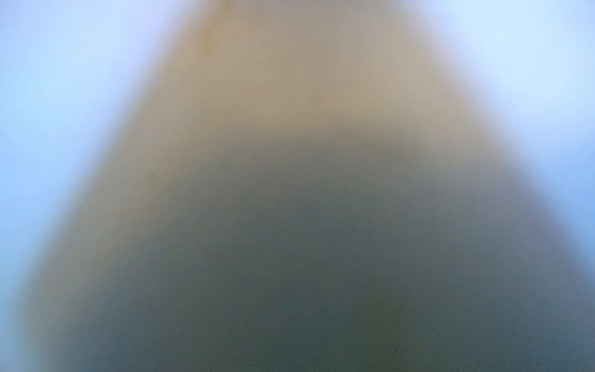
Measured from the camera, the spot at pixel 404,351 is 5.8 centimeters away.
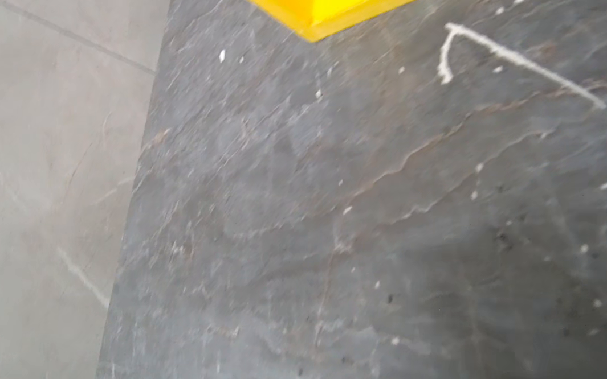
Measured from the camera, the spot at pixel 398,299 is 15.3 centimeters away.
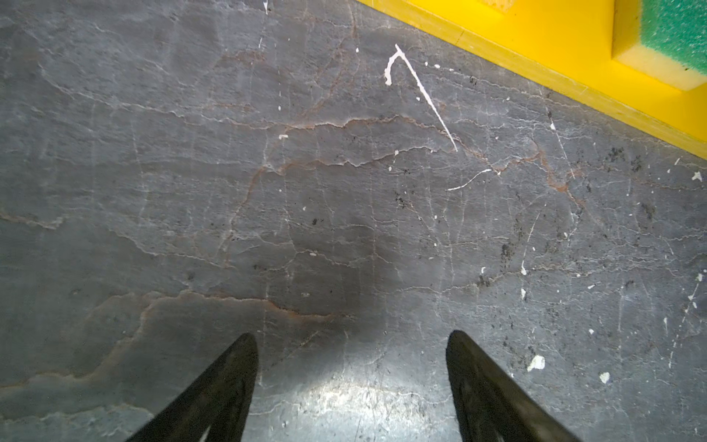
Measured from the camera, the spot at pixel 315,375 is 12.1 centimeters away.
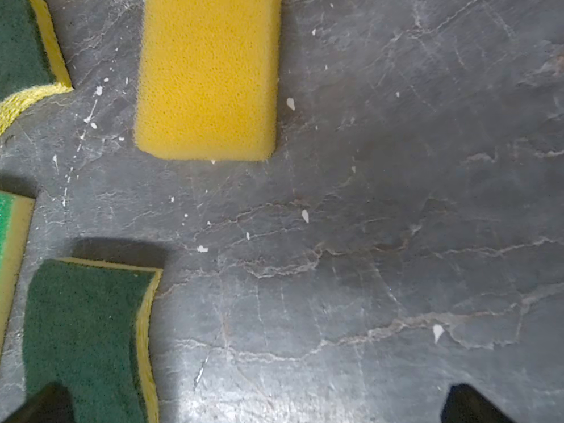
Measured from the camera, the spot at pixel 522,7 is 18.5 centimeters away.
